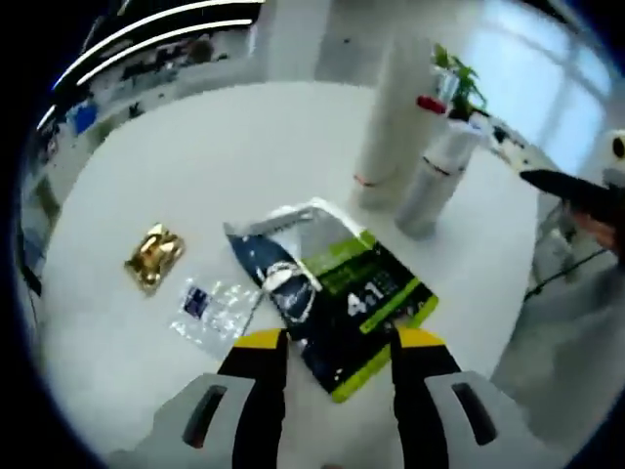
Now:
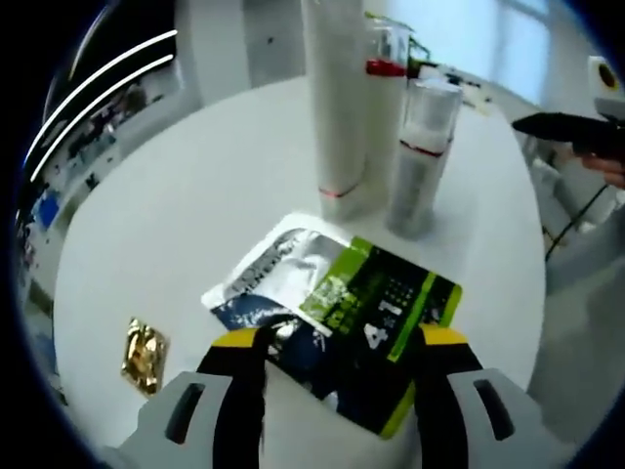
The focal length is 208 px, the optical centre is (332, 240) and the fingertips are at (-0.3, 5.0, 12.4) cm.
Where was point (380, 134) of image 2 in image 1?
[412, 150]
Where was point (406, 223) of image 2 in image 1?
[411, 222]
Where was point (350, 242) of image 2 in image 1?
[358, 234]
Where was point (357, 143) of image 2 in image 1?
[393, 151]
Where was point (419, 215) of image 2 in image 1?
[423, 220]
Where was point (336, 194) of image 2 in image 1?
[365, 183]
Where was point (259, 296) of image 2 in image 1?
[272, 242]
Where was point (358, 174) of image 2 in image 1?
[388, 173]
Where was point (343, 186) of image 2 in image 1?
[373, 178]
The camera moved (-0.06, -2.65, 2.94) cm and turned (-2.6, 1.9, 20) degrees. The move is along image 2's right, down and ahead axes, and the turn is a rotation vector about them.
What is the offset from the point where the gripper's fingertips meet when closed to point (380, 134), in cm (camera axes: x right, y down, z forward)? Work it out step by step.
Same point in image 1: (412, 150)
Lens distortion: too large to triangulate
Estimated depth ≈ 14.2 cm
Right of the camera ≈ 3.7 cm
Down from the camera ≈ -8.2 cm
From the fingertips = (right, down, depth) - fingertips = (3.7, -8.2, 14.2) - (-0.3, 5.0, 12.4) = (4.0, -13.2, 1.8) cm
Between the fingers? no
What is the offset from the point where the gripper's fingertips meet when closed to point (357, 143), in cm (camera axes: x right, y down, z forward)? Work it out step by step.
Same point in image 1: (393, 151)
Lens distortion: too large to triangulate
Estimated depth ≈ 13.1 cm
Right of the camera ≈ 1.7 cm
Down from the camera ≈ -6.7 cm
From the fingertips = (right, down, depth) - fingertips = (1.7, -6.7, 13.1) - (-0.3, 5.0, 12.4) = (2.0, -11.7, 0.7) cm
Between the fingers? no
